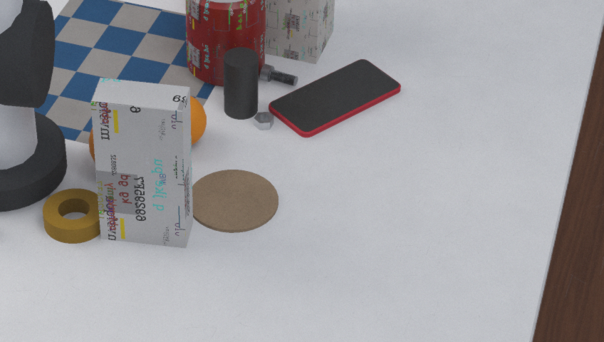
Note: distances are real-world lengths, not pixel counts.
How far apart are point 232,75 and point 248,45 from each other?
0.061m

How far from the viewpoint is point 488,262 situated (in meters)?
1.584

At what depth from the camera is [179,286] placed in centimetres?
154.7

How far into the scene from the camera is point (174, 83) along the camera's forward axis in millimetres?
1792

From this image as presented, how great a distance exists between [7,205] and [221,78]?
300 mm

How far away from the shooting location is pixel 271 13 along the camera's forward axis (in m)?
1.801

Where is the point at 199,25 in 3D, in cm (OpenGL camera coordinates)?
(-11.2, 16.0, -174.0)

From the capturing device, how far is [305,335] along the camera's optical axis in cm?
150.1

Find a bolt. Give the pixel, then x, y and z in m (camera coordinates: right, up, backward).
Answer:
(276, 75), at (-0.029, 0.107, -1.789)

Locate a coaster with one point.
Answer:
(233, 201)

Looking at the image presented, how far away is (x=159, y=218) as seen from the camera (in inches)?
61.61

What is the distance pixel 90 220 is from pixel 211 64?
0.270 m

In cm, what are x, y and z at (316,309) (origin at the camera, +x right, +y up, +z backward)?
(1.4, -13.3, -152.8)

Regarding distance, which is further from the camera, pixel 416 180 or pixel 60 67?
pixel 60 67

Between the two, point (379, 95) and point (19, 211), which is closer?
point (19, 211)

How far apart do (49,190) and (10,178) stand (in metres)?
0.046

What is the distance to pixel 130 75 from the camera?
1.801 m

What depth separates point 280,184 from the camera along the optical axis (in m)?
1.666

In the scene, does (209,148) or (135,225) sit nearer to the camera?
(135,225)
